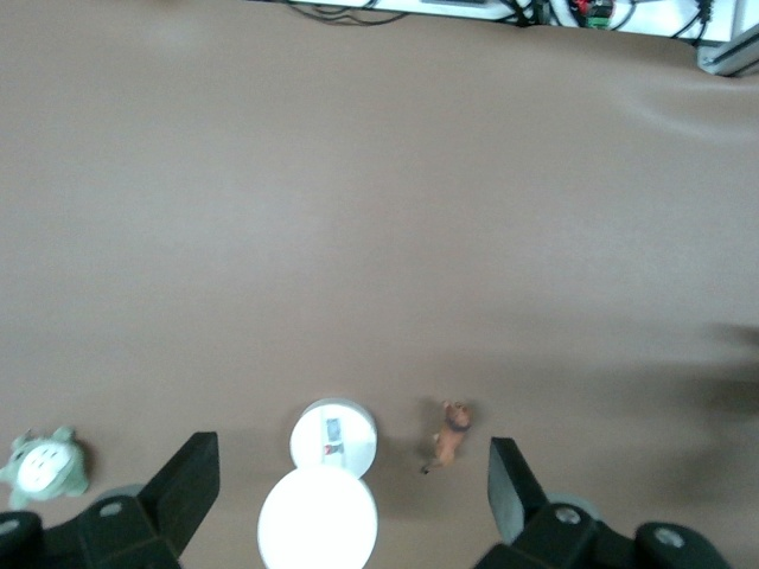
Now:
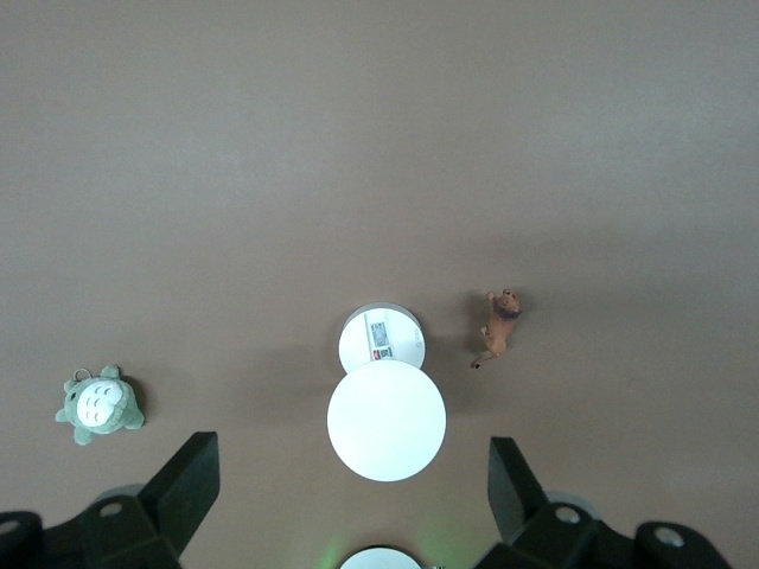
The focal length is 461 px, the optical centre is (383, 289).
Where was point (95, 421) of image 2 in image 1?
[35, 485]
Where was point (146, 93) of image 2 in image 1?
[149, 178]
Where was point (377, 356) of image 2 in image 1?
[329, 450]
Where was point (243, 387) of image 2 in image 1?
hidden
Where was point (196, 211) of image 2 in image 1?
[176, 289]
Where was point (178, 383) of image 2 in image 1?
[129, 453]
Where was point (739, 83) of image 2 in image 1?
[684, 237]
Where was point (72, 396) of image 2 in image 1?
[18, 456]
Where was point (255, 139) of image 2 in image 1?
[242, 231]
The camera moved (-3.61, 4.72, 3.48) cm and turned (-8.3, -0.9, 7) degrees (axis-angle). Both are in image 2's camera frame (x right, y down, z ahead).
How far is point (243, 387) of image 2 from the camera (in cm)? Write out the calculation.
In image 1: hidden, so can't triangulate
Estimated depth ~ 67.2 cm
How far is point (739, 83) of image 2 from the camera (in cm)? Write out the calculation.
In image 1: (684, 237)
Lens distortion: small
Without the rotation = (684, 237) rotated by (8.3, 0.9, -7) degrees = (692, 128)
Shift in x = 692 - 739 = -47 px
Pixels from centre = 692 - 383 = 309 px
Depth = (focal length * move right - pixels from centre * move ahead) / shift = (461 * (-3.61) - 309 * 3.48) / (-47) = (-1664.21 - 1075.32) / (-47) = -2739.53 / (-47) = 58.3 cm
